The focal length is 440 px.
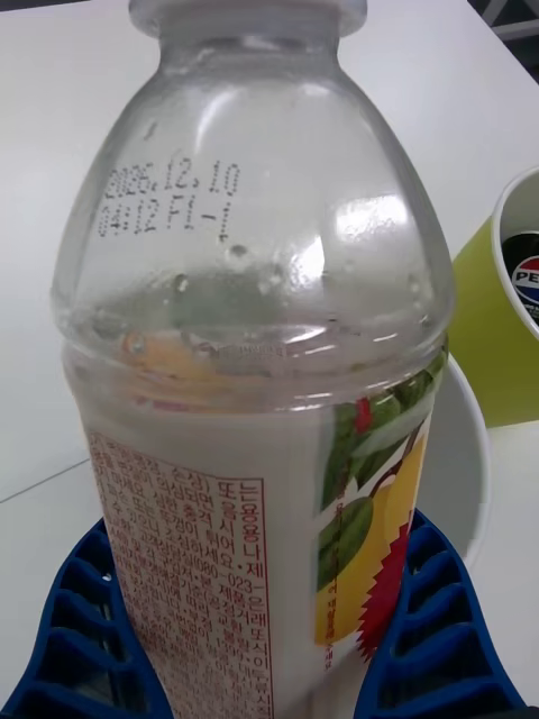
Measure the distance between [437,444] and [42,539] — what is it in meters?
0.347

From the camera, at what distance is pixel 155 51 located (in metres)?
0.621

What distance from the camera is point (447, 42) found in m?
0.753

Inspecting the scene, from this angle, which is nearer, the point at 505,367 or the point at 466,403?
the point at 466,403

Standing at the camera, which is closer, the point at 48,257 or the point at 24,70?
the point at 48,257

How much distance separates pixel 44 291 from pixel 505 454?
552mm

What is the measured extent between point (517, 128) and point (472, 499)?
708 mm

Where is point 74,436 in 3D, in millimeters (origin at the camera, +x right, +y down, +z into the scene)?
(-188, 73, 427)

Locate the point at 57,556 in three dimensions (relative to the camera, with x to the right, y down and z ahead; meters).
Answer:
(-0.187, 0.174, 0.391)

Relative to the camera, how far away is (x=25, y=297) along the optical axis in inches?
18.28

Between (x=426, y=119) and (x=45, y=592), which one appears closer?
(x=45, y=592)

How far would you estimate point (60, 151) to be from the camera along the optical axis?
0.535 metres

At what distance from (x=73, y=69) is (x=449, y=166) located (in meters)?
0.543

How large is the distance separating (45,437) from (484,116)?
2.578ft

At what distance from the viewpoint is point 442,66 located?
72.8cm

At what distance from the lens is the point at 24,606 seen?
37.3cm

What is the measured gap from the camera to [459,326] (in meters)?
0.365

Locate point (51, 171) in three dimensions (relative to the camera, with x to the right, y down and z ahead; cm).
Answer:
(-25.9, -22.8, 52.3)

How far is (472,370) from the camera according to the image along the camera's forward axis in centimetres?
37.1

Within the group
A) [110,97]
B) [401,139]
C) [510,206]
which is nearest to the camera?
[510,206]

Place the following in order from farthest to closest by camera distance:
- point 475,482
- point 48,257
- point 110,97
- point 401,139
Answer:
point 401,139 > point 110,97 > point 48,257 > point 475,482

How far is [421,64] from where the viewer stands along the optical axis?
720 mm

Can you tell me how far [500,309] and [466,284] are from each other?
0.145 ft
